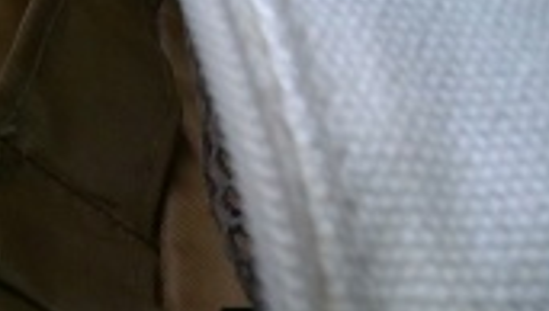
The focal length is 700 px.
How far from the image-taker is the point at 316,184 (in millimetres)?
53

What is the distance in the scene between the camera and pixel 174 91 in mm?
204

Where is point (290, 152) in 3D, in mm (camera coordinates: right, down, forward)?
(1, 0, 54)

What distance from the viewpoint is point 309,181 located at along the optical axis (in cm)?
5.3

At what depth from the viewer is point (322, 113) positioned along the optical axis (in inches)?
2.16

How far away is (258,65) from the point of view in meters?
0.057

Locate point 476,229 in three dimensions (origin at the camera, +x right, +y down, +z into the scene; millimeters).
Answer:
(16, 6, 53)

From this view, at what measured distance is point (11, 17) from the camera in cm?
15.4

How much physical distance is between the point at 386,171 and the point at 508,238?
0.036 ft

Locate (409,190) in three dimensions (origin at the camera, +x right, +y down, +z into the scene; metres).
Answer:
(0.011, 0.003, 0.054)

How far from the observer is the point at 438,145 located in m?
0.055

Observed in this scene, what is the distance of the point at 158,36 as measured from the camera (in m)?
0.212

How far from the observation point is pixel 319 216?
53 millimetres
